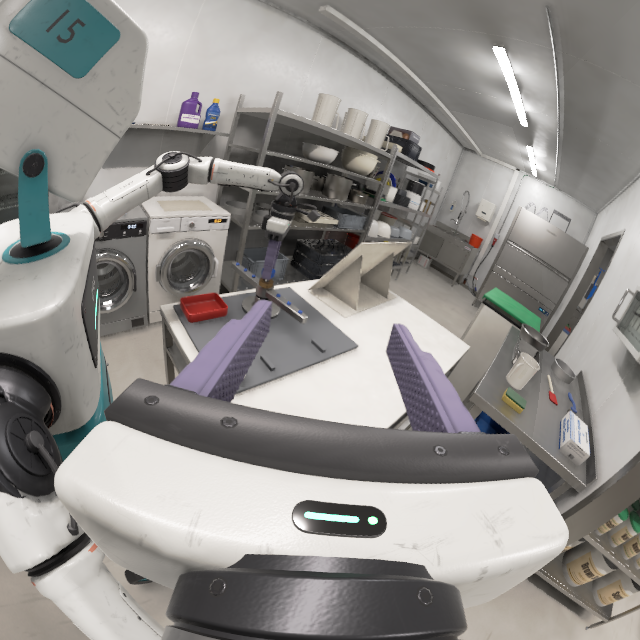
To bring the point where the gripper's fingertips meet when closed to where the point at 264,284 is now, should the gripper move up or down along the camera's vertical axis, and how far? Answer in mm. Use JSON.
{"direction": "up", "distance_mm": 107}

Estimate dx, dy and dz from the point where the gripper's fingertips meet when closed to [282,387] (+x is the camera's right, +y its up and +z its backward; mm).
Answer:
(-94, -151, -434)

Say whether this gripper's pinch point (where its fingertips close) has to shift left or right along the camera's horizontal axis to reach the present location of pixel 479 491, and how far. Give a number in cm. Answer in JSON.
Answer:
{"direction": "right", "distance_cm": 3.2}

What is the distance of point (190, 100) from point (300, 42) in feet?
4.07

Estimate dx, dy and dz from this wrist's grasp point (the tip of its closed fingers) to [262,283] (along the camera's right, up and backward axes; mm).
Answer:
(-172, 110, -590)

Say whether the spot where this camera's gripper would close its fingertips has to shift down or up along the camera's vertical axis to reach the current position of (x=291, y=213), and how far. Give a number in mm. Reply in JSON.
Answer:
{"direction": "up", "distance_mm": 278}

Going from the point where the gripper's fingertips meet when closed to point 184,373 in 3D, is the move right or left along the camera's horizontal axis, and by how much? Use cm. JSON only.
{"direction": "left", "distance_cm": 6.1}

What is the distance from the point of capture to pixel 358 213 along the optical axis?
121.01 inches

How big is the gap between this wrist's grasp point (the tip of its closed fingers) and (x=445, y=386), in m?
0.10

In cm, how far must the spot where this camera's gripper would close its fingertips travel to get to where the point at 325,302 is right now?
83.5

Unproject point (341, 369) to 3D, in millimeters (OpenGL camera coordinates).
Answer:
(58, -133, -757)

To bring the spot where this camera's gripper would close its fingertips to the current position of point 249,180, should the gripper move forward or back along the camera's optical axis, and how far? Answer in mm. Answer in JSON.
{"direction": "forward", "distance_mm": 409}

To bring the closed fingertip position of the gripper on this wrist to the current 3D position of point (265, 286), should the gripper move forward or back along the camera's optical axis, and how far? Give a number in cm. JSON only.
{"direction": "forward", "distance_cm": 59.4}

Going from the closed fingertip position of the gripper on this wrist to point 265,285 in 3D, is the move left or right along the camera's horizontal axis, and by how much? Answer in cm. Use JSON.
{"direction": "left", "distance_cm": 16.3}

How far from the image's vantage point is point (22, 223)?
0.543 feet

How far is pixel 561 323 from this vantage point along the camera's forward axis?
2.85m

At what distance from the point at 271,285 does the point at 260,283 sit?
32 mm

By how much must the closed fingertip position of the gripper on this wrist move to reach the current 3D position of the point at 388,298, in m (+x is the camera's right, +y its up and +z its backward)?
(0.299, 0.101, -1.039)

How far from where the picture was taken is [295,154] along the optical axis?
253.0 centimetres
